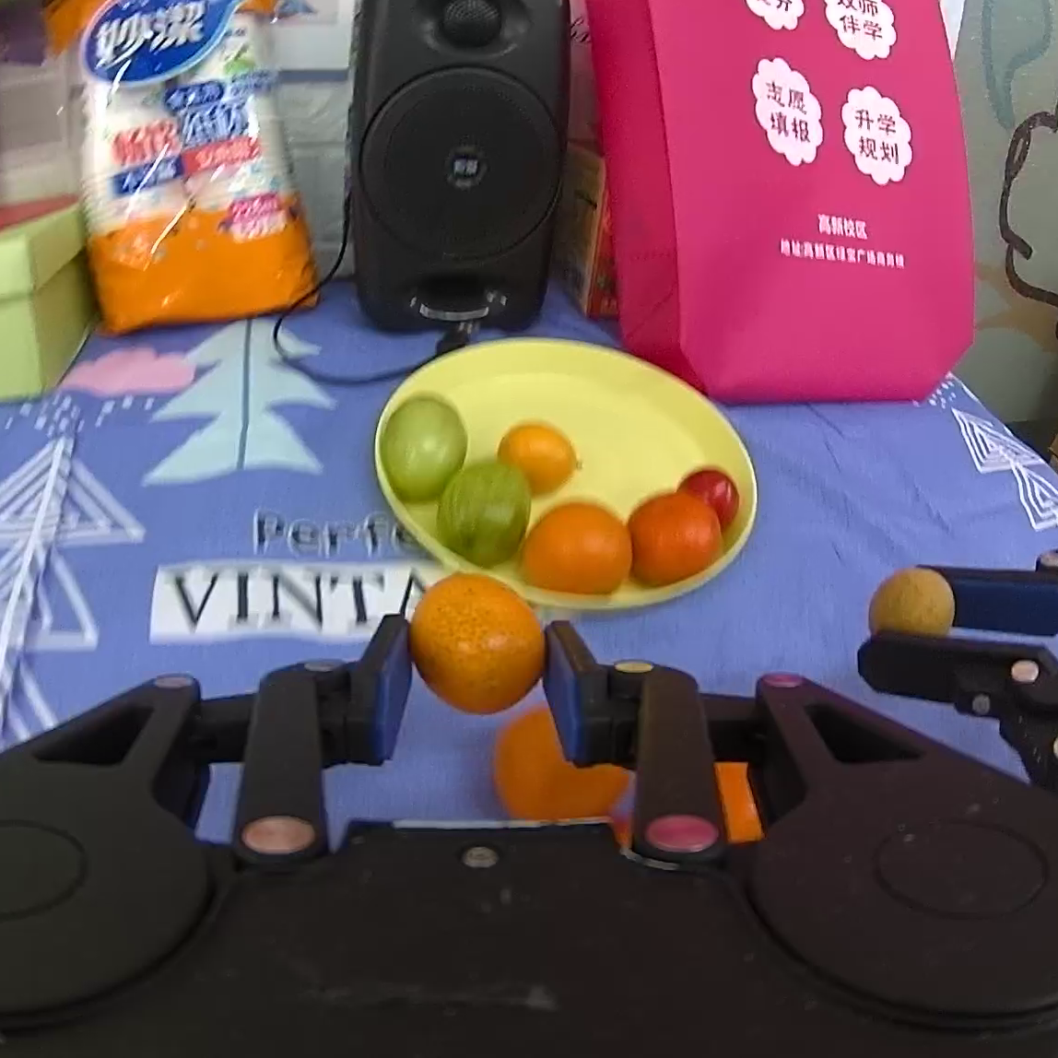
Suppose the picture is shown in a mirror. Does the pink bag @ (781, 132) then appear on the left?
yes

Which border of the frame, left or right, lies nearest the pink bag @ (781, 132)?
right

